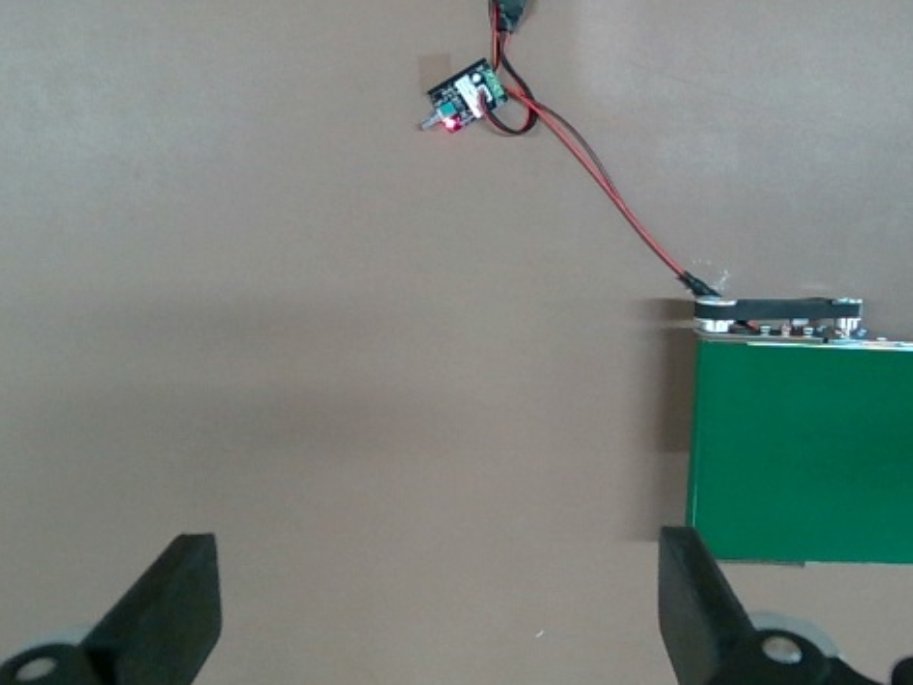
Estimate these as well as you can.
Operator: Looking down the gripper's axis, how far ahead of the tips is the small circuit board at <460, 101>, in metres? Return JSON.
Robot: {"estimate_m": 0.393}
